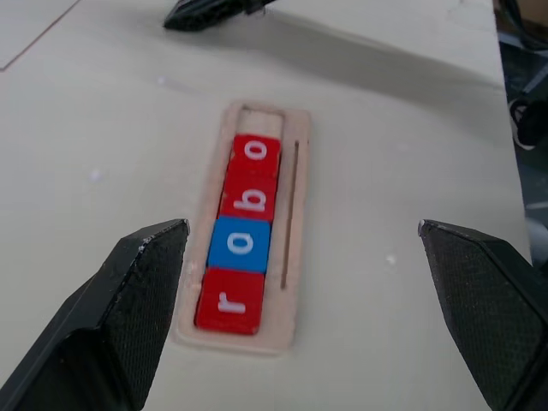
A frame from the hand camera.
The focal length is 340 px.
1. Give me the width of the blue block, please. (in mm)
29mm.
